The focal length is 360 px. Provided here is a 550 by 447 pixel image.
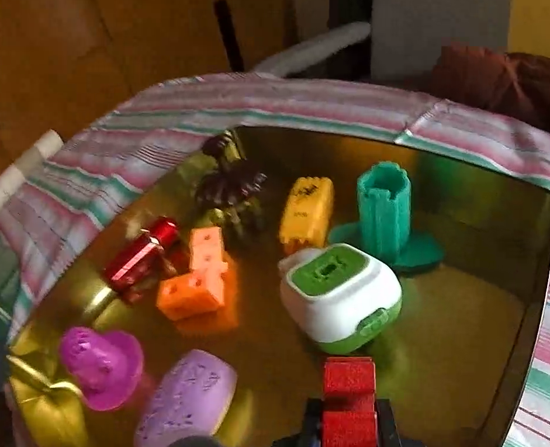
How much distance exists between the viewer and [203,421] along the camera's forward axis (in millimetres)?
152

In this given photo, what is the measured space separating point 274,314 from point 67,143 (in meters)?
0.78

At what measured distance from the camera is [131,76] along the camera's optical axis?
947 millimetres

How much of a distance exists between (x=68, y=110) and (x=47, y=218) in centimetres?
52.0

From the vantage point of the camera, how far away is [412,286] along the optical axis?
20.3 cm

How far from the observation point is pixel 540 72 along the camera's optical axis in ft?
1.09

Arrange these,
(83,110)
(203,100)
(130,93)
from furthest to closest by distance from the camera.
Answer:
(130,93), (83,110), (203,100)

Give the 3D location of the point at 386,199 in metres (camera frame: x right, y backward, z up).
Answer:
(0.058, -0.185, 0.014)

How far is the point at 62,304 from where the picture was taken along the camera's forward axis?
0.24 meters

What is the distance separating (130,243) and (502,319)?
0.27m

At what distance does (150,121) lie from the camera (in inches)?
23.84

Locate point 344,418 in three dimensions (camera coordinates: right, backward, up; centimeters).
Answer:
(1.9, -8.9, -5.5)

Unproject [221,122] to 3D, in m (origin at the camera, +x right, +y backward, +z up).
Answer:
(-0.077, -0.485, 0.142)

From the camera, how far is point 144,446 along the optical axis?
144 millimetres

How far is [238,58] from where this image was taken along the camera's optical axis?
1.20 metres

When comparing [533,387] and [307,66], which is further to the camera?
[307,66]

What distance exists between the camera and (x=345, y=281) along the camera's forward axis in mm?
159

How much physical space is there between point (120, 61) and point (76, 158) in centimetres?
45.3

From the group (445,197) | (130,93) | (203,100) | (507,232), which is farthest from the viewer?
(130,93)

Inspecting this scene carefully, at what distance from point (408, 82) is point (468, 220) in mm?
820

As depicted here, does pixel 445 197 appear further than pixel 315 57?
No

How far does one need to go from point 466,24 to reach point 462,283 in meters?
0.83

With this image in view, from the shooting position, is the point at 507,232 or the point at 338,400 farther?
the point at 507,232
